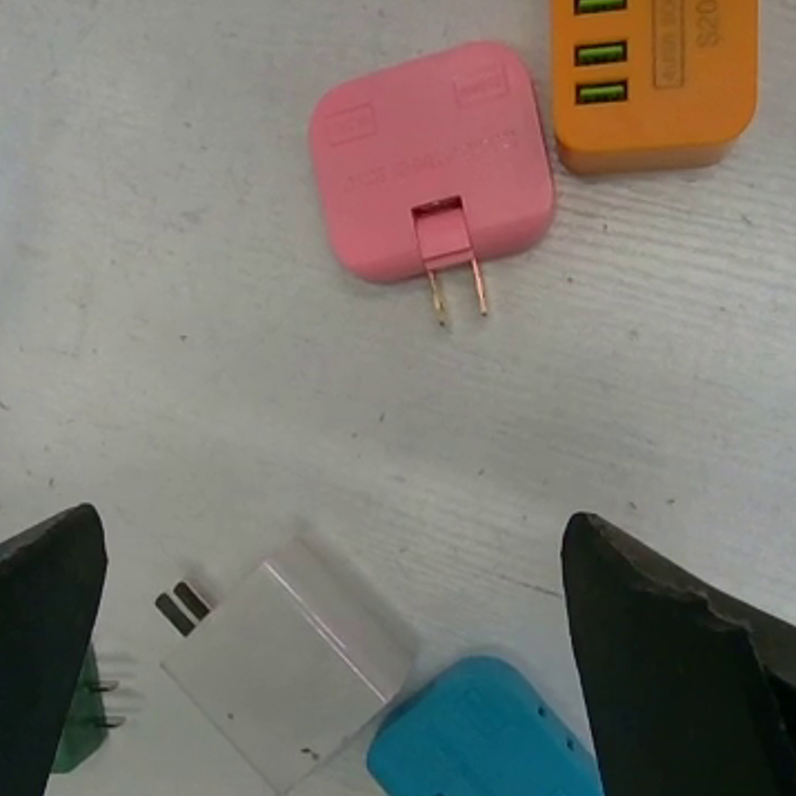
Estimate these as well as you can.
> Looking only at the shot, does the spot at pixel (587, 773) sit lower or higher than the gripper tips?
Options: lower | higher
lower
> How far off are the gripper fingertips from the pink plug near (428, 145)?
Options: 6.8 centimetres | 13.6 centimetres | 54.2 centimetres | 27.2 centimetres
13.6 centimetres
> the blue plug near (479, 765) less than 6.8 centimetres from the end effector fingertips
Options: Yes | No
No
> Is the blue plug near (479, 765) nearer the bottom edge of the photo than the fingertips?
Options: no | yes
yes
